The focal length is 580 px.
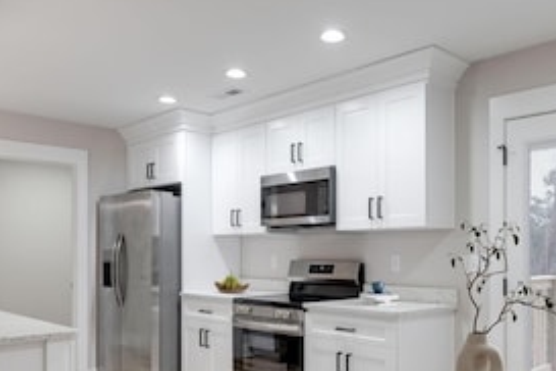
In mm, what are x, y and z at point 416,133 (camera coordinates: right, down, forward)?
(876, -314, 3624)

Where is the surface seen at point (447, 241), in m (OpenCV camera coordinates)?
(1.13, 0.38, 3.75)

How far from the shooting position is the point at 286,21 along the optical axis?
10.5ft

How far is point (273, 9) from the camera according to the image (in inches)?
121

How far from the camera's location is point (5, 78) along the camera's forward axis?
4409 mm

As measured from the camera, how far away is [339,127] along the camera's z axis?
417cm

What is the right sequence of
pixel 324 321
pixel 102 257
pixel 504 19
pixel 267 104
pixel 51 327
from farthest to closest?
pixel 102 257, pixel 267 104, pixel 324 321, pixel 504 19, pixel 51 327

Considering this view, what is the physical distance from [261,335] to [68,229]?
3.80 m

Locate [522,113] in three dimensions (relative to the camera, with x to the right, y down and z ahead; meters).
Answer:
(1.46, -0.42, 3.39)

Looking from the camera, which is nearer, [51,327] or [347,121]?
[51,327]

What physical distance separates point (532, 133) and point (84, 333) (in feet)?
14.2

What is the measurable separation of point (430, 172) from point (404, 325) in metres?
0.96

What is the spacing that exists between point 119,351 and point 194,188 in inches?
65.4

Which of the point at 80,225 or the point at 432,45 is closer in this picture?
the point at 432,45

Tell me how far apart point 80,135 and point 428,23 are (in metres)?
3.73

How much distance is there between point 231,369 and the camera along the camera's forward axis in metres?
4.43

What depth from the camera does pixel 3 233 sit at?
6.74 meters

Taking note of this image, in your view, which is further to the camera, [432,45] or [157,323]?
[157,323]

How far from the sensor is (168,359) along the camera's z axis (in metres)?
4.95

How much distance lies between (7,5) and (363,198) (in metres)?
2.29

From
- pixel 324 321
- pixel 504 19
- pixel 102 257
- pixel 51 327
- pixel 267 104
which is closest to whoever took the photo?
pixel 51 327

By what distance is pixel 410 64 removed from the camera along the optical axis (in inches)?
143

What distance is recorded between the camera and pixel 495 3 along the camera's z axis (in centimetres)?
289
